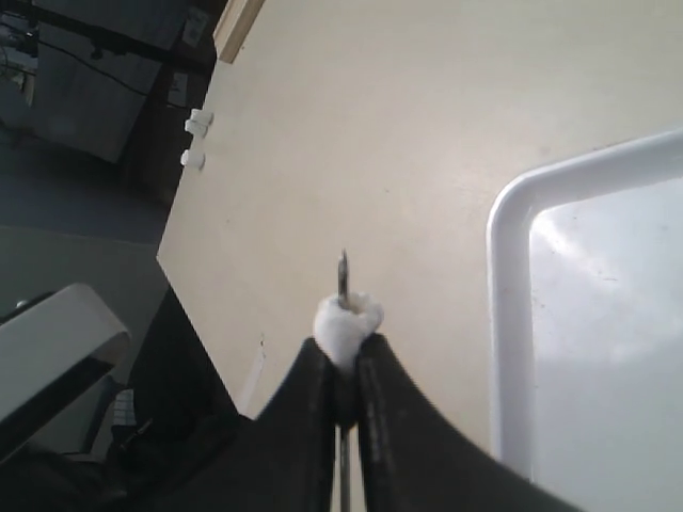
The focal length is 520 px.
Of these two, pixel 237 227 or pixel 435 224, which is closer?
pixel 435 224

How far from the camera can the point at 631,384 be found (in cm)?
21.5

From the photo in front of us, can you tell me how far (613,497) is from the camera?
0.21 meters

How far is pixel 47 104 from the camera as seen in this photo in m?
1.63

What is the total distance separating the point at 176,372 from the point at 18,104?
54.69 inches

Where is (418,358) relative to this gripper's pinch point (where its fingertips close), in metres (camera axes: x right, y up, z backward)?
(0.046, -0.041, -0.195)

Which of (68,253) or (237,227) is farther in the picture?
(68,253)

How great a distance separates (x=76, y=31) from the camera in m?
1.37

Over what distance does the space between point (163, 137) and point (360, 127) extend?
4.764 feet

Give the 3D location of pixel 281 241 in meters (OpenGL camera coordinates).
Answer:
(-0.054, -0.007, -0.482)

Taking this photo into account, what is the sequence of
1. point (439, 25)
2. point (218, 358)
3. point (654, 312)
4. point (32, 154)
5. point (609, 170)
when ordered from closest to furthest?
point (654, 312)
point (609, 170)
point (439, 25)
point (218, 358)
point (32, 154)

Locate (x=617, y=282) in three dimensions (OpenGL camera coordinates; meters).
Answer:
(0.119, -0.021, -0.227)

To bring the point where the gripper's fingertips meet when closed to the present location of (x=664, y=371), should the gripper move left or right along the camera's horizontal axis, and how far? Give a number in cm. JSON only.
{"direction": "right", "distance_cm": 12.4}

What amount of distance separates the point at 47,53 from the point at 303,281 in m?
1.48

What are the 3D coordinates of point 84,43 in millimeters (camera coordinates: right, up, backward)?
(-736, 550, -1531)

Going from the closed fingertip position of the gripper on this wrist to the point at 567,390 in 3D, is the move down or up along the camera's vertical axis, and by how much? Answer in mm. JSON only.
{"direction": "down", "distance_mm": 36}

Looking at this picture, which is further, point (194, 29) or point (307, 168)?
point (194, 29)

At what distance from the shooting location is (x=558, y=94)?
0.27 m

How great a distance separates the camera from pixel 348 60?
0.45 metres

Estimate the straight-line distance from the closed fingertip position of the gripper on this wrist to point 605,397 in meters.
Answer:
0.15

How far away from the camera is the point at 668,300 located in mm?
210

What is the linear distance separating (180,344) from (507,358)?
0.73 metres

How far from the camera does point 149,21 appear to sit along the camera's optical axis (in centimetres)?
160.1

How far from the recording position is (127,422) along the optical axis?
37.09 inches

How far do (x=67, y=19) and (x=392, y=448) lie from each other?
1577 millimetres

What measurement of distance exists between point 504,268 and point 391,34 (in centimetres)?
22.2

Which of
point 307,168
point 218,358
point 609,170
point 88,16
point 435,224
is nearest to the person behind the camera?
point 609,170
